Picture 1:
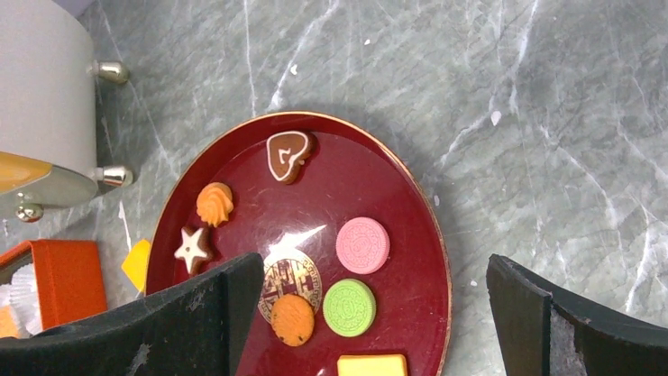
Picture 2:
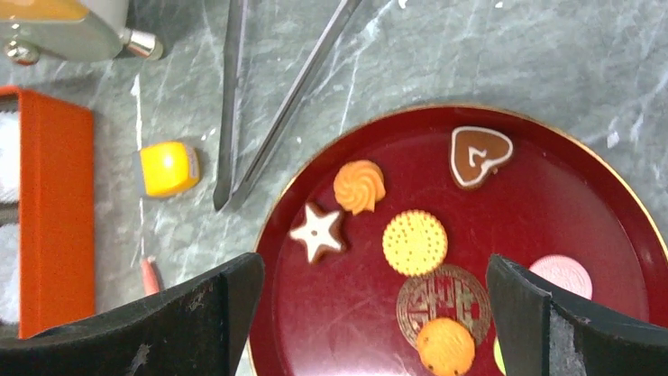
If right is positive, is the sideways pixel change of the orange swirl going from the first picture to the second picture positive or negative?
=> positive
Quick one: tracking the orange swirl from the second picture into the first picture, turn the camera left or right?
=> left
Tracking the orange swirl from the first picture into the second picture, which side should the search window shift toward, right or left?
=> right
